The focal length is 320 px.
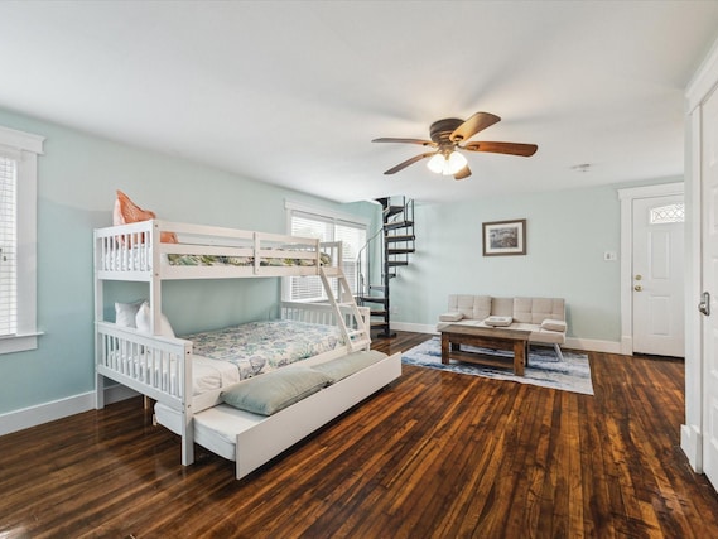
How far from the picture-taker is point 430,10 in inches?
55.9

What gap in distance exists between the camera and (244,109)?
2336mm

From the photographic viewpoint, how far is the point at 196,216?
3.49 m

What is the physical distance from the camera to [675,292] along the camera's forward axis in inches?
152

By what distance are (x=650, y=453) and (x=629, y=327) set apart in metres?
2.84

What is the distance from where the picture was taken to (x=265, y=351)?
2705 millimetres

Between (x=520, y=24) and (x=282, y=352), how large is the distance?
8.60 feet

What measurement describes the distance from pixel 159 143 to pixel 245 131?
0.87 m

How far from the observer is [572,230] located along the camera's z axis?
4527 millimetres

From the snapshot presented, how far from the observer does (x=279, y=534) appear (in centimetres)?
143

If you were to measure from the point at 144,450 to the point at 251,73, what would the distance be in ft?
7.98

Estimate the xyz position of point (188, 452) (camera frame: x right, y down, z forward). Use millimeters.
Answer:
(-1007, 1085, 1968)

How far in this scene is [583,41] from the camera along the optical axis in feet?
5.16

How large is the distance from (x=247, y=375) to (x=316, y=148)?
2.06 metres

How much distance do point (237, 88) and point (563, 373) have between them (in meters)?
3.99

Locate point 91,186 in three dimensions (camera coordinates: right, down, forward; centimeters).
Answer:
(-223, -70, 281)

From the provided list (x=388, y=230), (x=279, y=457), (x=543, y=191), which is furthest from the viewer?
(x=388, y=230)

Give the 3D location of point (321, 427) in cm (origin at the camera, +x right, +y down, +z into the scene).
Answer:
(-27, 114, 236)

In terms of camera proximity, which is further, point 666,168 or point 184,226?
point 666,168

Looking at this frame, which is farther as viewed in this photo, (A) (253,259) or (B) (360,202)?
(B) (360,202)

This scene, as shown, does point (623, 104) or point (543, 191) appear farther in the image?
point (543, 191)

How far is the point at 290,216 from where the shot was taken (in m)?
4.55

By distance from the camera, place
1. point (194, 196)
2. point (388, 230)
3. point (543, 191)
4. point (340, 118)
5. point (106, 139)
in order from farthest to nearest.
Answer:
point (388, 230), point (543, 191), point (194, 196), point (106, 139), point (340, 118)
